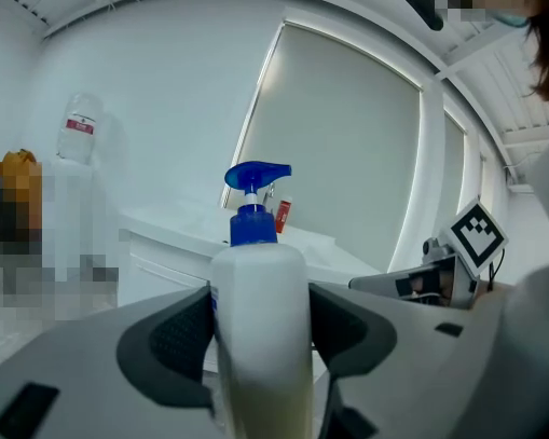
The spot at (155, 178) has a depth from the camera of 85 centimetres.
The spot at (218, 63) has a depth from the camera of 82 centimetres.
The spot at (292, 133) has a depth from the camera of 110 centimetres.
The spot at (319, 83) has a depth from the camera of 107 centimetres.
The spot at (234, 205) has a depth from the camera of 108 centimetres.
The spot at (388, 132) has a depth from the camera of 124 centimetres.
